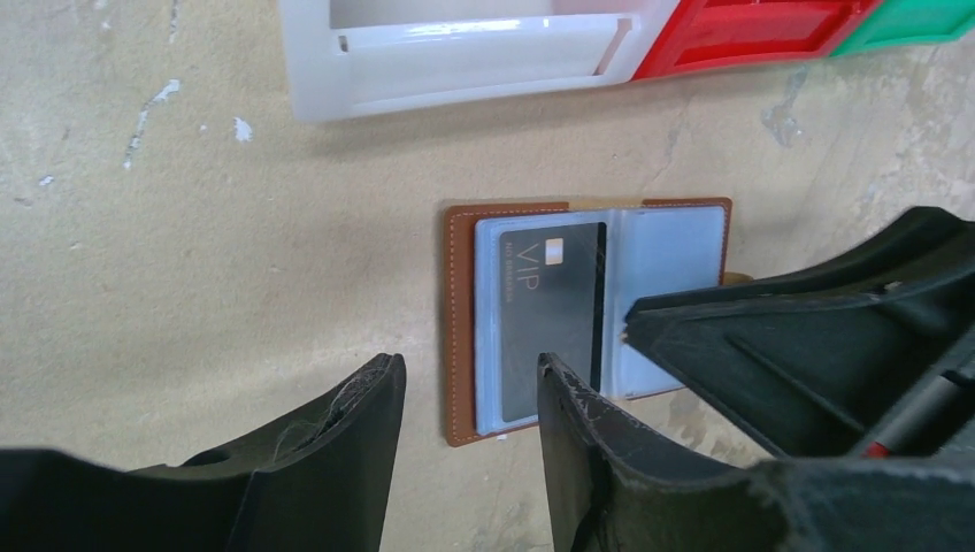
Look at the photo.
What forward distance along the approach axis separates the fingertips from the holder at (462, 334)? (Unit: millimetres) Approx. 41 millimetres.
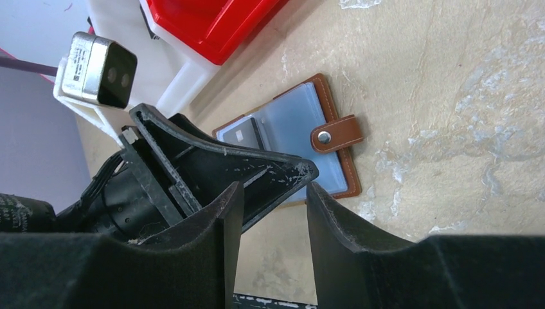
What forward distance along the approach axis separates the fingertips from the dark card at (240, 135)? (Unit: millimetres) Approx. 119 millimetres.
